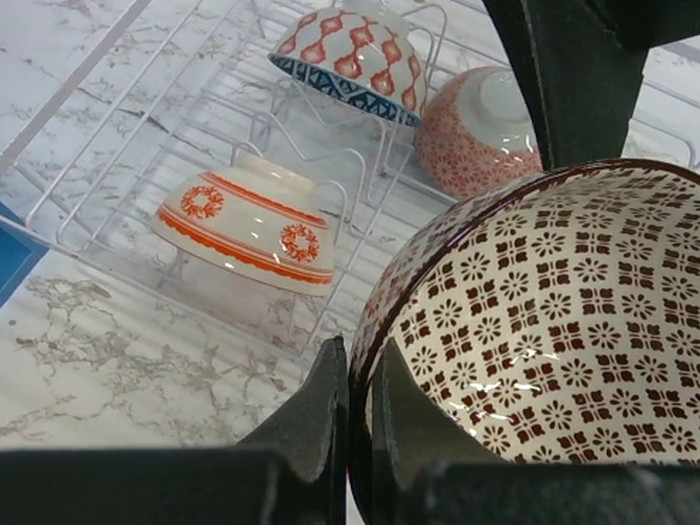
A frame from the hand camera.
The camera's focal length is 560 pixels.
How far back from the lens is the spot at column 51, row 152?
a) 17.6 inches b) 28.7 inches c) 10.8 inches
a
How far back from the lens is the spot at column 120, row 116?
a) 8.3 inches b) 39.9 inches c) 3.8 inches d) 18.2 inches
d
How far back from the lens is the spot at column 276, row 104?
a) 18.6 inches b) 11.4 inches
a
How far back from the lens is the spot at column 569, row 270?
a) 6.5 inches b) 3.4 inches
a
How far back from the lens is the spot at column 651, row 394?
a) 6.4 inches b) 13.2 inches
a
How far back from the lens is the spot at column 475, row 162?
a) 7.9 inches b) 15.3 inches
b
